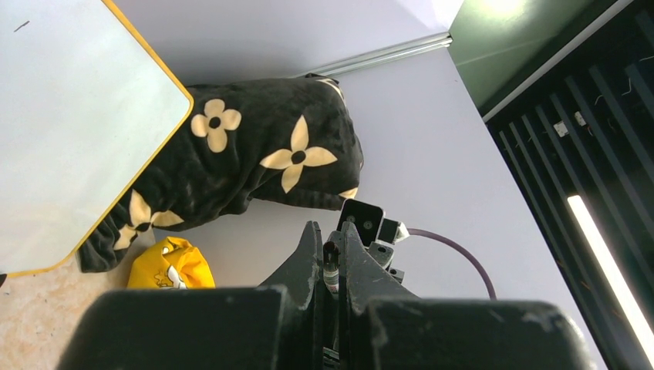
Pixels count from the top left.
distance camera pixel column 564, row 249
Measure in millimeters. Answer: 2436 mm
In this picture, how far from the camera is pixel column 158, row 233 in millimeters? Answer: 735 mm
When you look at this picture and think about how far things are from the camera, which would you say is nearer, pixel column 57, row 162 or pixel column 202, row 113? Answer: pixel column 57, row 162
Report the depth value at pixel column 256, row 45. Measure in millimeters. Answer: 794 mm
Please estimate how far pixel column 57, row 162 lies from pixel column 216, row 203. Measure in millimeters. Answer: 373 mm
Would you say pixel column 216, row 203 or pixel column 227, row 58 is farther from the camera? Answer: pixel column 227, row 58
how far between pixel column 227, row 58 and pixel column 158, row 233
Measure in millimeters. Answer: 441 mm
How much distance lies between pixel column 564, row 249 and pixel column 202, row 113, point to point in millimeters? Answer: 2727 mm
